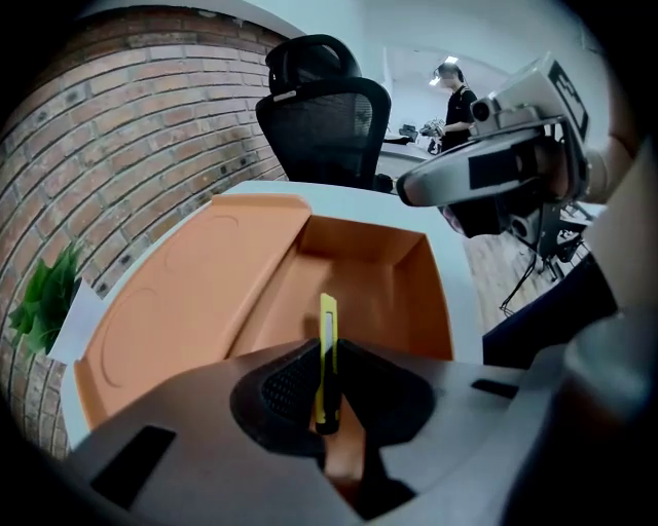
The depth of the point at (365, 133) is 33.7 cm.
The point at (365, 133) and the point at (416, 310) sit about 44.3 cm from each other.
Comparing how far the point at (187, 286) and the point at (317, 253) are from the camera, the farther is the point at (317, 253).
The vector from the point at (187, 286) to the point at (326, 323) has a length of 10.7 cm.
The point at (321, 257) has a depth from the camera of 19.4 cm.
